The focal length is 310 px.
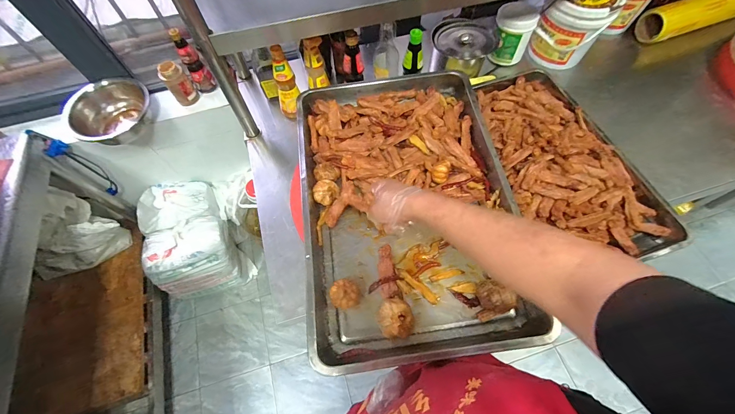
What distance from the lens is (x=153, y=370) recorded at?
1.180 metres

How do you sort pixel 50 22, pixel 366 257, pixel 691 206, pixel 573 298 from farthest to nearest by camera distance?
1. pixel 691 206
2. pixel 50 22
3. pixel 366 257
4. pixel 573 298

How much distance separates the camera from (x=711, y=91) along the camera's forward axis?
0.941 meters

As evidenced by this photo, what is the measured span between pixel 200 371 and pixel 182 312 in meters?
0.274

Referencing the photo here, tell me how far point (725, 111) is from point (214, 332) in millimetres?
1993

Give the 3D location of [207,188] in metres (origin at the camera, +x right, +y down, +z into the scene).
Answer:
(-0.682, -0.080, 1.339)

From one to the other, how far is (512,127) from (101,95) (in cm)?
122.2

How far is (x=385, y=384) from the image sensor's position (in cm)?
47.2

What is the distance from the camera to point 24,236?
2.722ft

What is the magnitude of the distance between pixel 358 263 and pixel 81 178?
3.746 feet

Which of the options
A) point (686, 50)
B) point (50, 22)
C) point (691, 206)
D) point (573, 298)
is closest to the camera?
point (573, 298)

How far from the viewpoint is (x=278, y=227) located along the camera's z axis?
0.751 metres

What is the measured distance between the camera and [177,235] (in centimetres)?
118.7

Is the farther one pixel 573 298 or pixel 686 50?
pixel 686 50

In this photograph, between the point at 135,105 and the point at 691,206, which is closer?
the point at 135,105

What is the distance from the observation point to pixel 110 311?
4.072 ft

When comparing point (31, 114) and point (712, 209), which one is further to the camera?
point (712, 209)

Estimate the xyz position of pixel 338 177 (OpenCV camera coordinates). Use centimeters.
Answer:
(-5.8, -6.1, 64.0)

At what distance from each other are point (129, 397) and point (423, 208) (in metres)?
1.436

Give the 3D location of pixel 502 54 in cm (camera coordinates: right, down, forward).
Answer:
(40.9, -46.1, 95.0)

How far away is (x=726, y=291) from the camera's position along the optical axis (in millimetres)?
1590

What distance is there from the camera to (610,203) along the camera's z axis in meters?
0.706

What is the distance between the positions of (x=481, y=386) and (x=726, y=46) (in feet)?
4.737
